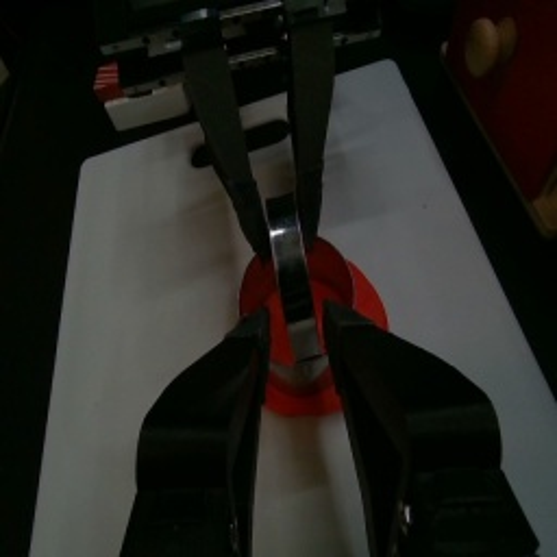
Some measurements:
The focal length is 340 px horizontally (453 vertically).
closer one? pixel <164, 429> / the cutter at <283, 262>
pixel <164, 429>

How much extra distance from the camera does pixel <203, 103> have compared with pixel <394, 538>? [centimetres] No need to be exact. Just the number.
8

For this image, determine the depth of pixel <236, 253>. [centimetres] No need to be exact. Just the number.
23

how much further is pixel <264, 142> than pixel <521, 416> from the cam
[centimetres] No need to be exact. Just the number.
10

What distance is pixel <529, 353> from the camera at? [centimetres] No need to be exact. Just the number.
18

